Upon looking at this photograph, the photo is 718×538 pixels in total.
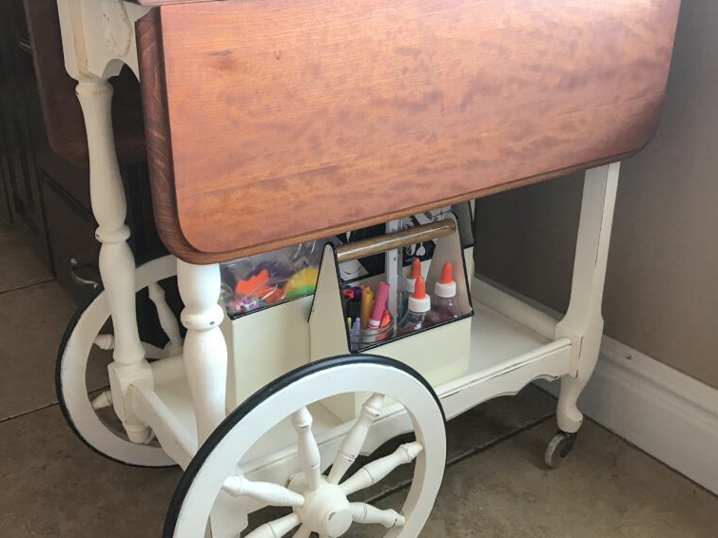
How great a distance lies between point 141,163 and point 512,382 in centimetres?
61

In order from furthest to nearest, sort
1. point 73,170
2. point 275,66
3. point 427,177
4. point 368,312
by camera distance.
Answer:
point 73,170, point 368,312, point 427,177, point 275,66

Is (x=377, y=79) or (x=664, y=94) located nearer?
(x=377, y=79)

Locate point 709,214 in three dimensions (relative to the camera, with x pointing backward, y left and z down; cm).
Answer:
(-111, -49, -8)

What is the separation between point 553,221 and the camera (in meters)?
1.34

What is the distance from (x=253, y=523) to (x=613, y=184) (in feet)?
2.25

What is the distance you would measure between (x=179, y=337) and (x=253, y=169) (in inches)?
23.3

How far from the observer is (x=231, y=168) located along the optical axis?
683mm

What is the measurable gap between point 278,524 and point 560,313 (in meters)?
0.70

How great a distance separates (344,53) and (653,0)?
17.3 inches

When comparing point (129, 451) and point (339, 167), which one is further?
point (129, 451)

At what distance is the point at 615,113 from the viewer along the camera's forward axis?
0.96 meters

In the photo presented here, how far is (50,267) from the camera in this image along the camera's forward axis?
5.65 ft

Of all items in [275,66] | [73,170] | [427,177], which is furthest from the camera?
[73,170]

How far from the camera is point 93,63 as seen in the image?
0.81 meters

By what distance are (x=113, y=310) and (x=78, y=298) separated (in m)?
0.57

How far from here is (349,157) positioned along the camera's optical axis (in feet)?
2.46

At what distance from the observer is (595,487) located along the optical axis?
1.20m

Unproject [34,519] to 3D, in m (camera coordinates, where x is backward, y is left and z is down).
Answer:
(-1.12, 0.47, 0.36)

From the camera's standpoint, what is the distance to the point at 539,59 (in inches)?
33.4

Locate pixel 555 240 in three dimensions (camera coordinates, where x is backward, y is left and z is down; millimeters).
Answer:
(-1350, -336, -50)

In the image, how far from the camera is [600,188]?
42.5 inches

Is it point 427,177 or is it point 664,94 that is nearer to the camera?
point 427,177
